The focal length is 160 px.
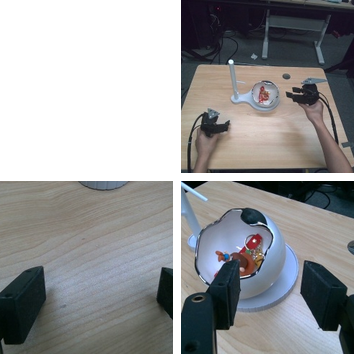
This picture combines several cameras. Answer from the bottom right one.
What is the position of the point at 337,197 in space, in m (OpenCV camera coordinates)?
(0.682, -0.677, 1.556)

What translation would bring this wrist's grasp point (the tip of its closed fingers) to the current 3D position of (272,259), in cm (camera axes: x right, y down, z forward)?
(0.3, -1.6, 7.2)

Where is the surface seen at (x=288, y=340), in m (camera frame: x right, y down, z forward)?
(0.029, 0.100, 0.216)

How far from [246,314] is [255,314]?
0.01 meters

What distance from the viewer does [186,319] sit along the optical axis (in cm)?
5.6

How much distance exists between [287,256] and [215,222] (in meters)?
0.14

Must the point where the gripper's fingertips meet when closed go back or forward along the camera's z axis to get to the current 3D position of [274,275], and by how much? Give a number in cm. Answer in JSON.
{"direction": "forward", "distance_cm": 8.9}

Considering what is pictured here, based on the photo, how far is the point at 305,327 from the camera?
226 mm

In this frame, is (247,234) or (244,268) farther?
(247,234)

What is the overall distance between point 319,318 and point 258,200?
0.43m

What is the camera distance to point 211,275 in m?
0.23

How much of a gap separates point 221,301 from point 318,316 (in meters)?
0.05

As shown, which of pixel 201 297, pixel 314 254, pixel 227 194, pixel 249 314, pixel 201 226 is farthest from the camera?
pixel 227 194

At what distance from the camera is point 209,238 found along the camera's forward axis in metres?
0.25

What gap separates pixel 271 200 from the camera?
444 millimetres

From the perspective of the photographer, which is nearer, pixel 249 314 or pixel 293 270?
pixel 249 314

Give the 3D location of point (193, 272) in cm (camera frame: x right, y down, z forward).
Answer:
(-14.7, 0.9, 30.3)

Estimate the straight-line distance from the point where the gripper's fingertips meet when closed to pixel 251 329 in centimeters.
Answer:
14.5

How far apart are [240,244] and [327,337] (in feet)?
0.65

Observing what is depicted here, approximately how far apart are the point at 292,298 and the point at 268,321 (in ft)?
0.17

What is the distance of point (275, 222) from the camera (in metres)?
0.38

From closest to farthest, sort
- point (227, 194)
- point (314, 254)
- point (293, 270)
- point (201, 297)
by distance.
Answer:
point (201, 297), point (293, 270), point (314, 254), point (227, 194)

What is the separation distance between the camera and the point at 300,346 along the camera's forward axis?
211 millimetres

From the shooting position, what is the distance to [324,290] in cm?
7.8

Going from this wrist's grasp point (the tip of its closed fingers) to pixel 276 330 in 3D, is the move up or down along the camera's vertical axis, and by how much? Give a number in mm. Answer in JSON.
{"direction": "down", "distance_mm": 84}

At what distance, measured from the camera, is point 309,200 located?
61.47 inches
